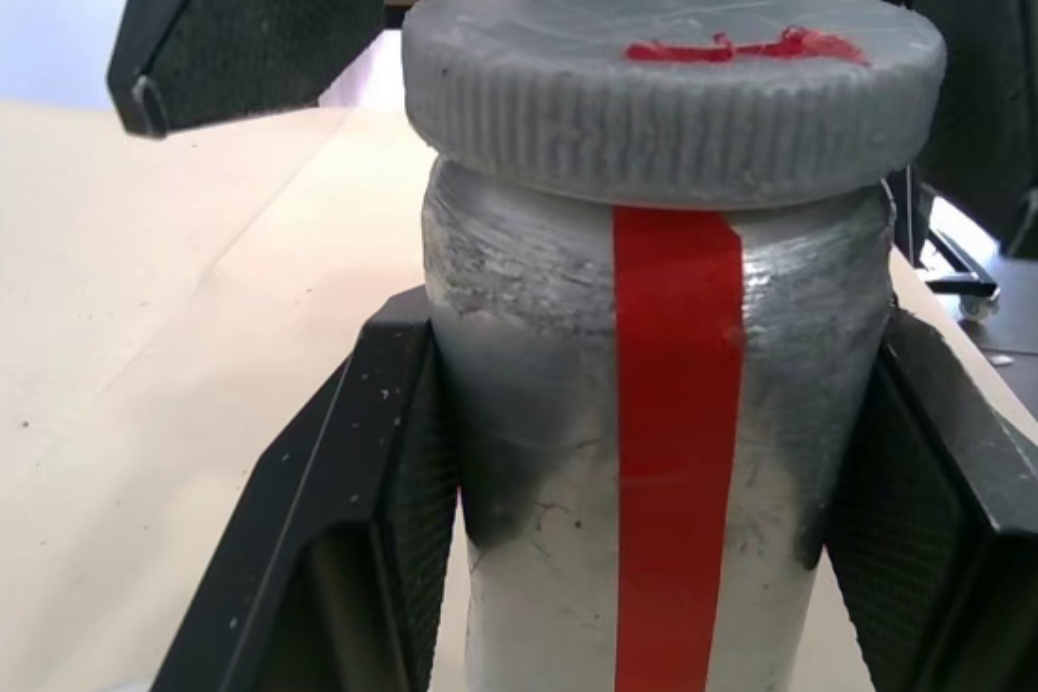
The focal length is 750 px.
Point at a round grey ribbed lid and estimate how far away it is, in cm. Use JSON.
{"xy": [528, 86], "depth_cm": 5.5}
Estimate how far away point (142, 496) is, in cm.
27.2
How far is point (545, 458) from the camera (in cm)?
6.7
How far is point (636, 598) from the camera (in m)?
0.072
